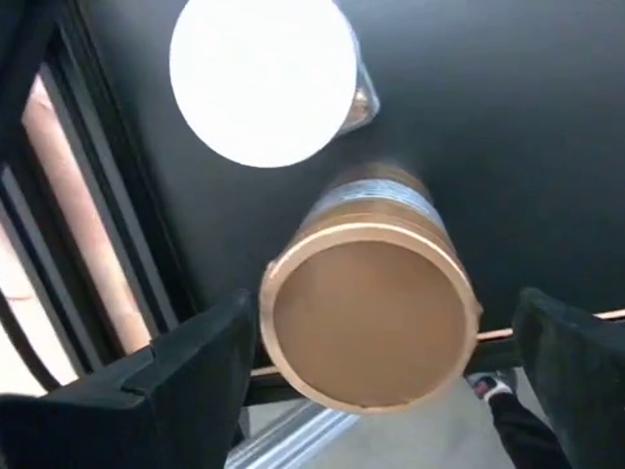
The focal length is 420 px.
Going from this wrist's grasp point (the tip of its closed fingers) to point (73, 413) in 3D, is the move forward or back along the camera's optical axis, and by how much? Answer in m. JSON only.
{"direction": "back", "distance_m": 0.063}

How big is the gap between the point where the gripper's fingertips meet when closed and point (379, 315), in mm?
5

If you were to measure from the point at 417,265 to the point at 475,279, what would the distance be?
13.0cm

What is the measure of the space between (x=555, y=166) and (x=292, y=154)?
14.7 centimetres

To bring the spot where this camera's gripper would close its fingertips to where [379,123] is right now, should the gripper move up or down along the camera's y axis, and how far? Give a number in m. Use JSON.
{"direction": "up", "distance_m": 0.074}

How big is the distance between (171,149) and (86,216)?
0.066 metres

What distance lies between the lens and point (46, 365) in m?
0.274

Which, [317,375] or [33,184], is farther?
[33,184]

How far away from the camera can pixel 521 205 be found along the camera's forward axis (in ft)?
0.659

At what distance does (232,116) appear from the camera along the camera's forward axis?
0.109 meters

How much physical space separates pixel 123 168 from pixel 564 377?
21.4cm

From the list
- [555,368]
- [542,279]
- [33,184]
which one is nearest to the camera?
[555,368]

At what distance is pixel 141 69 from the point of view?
217 millimetres

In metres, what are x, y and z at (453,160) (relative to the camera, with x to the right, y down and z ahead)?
(0.069, -0.036, 0.201)

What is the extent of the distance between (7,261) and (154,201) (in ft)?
0.313

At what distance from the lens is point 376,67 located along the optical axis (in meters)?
0.194

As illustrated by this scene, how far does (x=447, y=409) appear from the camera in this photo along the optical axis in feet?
3.849

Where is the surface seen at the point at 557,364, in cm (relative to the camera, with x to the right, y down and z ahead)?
(5.0, 2.7, 8.2)

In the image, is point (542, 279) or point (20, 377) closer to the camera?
point (542, 279)

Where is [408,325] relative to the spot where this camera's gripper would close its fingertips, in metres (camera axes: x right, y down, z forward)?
(0.007, 0.004, 0.003)

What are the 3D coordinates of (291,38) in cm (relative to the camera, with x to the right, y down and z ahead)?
(-0.5, -4.6, 10.0)

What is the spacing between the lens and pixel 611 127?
0.594ft

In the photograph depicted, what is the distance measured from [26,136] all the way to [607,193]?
11.79 inches

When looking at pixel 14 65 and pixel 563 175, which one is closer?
pixel 14 65

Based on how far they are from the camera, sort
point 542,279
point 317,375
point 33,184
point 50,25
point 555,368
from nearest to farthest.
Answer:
1. point 555,368
2. point 317,375
3. point 50,25
4. point 542,279
5. point 33,184

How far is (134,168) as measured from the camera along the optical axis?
0.231 meters

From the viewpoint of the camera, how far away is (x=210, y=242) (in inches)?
9.60
